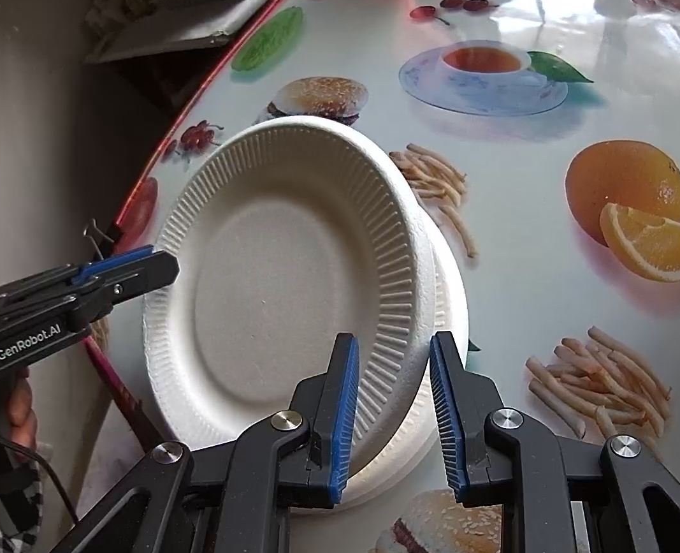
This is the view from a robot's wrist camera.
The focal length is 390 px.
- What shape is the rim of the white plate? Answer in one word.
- Round
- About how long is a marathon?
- About 42 kilometres
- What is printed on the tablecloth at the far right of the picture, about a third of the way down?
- An orange with a cut wedge
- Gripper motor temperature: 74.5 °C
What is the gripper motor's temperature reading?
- 74.5 °C
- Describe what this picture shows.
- Two black grippers with blue-lined jaws are at a stack of white disposable plates on a shiny tablecloth printed with food and drink.
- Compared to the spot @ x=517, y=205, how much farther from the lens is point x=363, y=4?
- Roughly 114 mm
